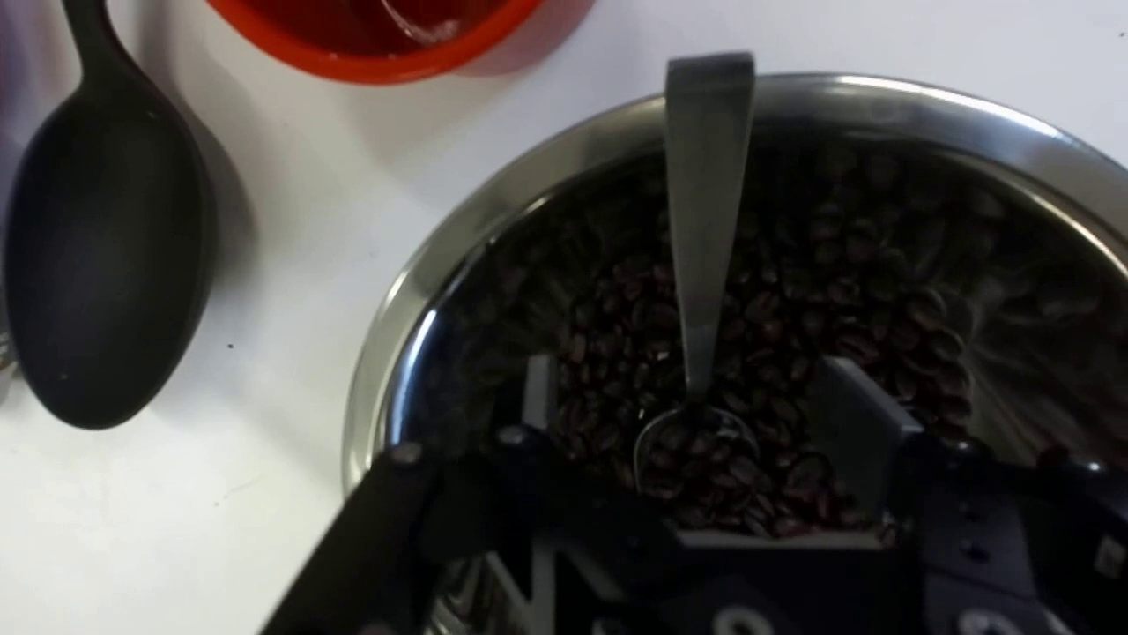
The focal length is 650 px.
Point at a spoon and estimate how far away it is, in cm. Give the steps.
Pixel: (111, 221)
Edges: (77, 426), (140, 70)
Apparent size = √((140 − 77)² + (426 − 70)²) = 362 px
True size ≈ 11.6 cm
Distance from the camera = focal length × true size ÷ apparent size = 650 × 11.6 ÷ 362 = 20.8 cm
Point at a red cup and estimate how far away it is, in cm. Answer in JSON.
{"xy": [335, 51], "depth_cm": 12.7}
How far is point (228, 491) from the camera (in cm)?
26.8
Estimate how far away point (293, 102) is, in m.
0.22
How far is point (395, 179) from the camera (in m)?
0.22
